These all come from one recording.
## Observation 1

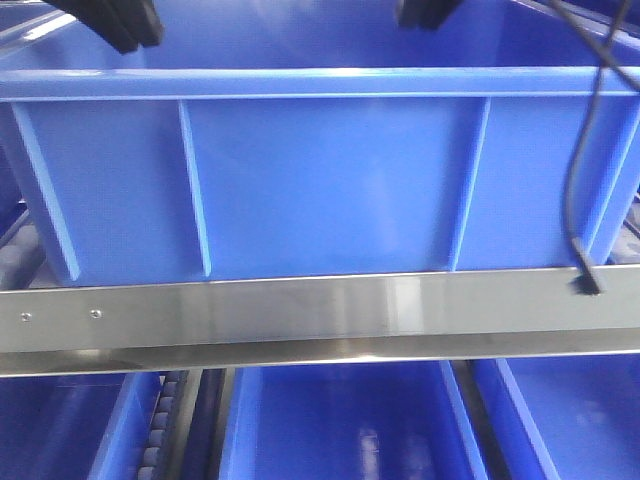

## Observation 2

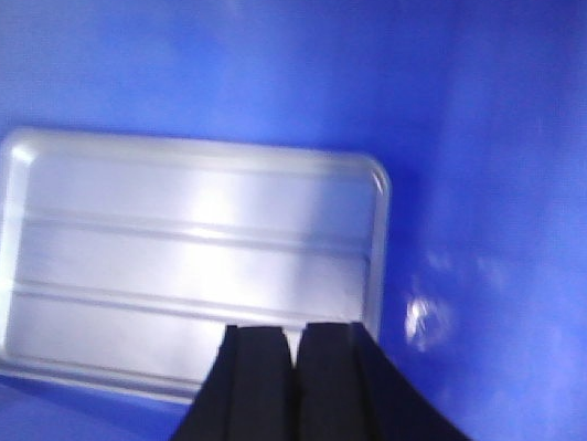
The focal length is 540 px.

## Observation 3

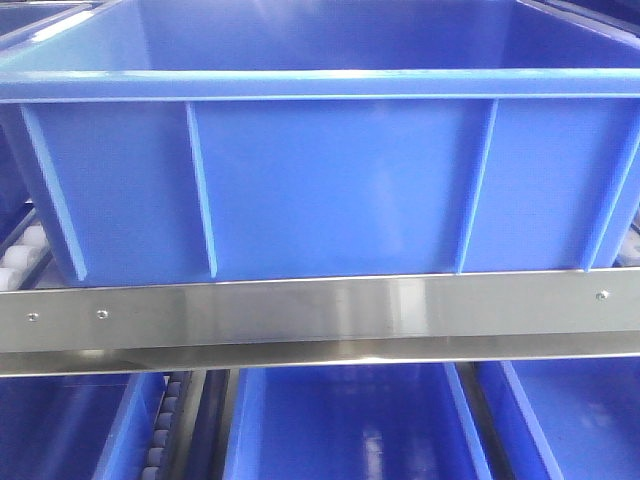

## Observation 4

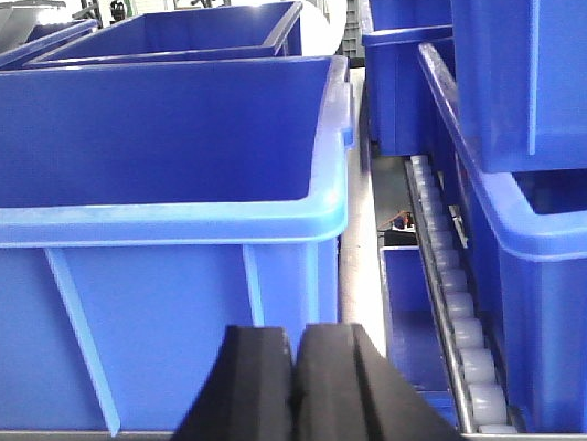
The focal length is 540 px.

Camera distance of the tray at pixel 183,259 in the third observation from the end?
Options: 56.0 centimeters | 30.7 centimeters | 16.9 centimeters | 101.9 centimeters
30.7 centimeters
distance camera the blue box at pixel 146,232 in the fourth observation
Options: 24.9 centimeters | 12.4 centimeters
24.9 centimeters
